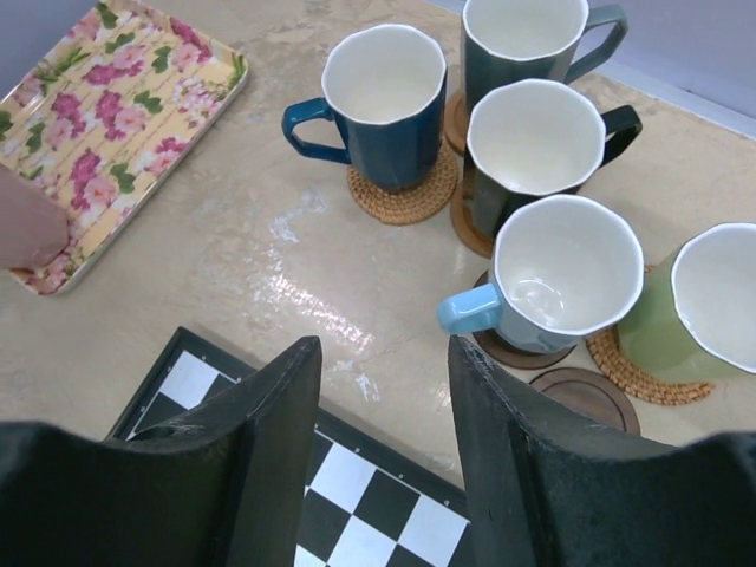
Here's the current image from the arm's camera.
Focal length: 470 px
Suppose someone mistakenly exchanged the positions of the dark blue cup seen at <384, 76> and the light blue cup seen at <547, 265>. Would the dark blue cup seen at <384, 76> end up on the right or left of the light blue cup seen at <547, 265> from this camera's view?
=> Right
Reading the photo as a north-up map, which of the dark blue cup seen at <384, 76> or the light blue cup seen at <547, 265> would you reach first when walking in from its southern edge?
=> The light blue cup
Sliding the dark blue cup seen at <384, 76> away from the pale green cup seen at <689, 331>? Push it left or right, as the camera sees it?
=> Left
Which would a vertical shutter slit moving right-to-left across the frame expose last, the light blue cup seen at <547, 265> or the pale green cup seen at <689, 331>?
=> The light blue cup
